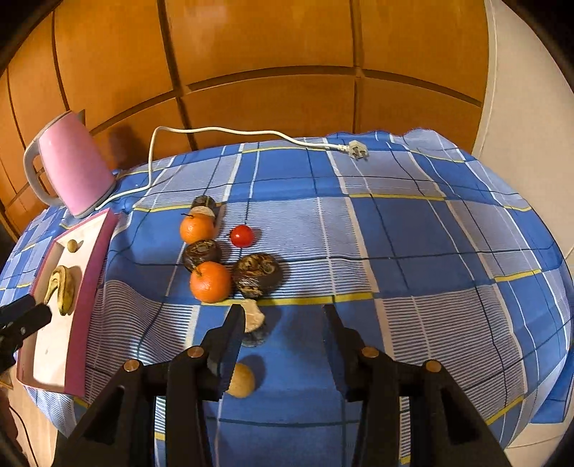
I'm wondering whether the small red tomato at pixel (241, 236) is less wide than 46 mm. Yes
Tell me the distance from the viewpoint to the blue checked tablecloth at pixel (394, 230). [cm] Around 24.5 cm
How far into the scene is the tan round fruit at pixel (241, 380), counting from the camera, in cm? Around 13.4 cm
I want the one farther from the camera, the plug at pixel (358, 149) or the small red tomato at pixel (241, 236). The plug
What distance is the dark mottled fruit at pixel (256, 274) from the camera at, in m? Around 0.193 m
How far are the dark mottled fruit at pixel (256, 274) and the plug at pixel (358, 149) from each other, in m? Around 0.304 m
